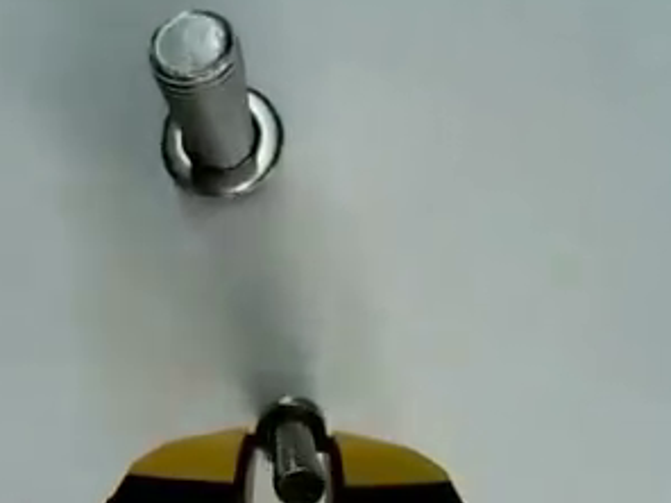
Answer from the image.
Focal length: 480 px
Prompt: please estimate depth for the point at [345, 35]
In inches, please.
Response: Estimated at 6.6 inches.

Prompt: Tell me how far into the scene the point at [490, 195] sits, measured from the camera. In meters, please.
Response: Depth: 0.162 meters.

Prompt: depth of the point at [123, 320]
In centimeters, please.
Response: The depth is 14.0 centimeters.

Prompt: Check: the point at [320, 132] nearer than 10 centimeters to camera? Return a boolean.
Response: false

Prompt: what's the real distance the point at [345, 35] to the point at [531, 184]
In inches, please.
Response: Estimated: 3.4 inches.

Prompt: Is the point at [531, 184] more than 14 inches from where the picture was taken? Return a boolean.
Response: false

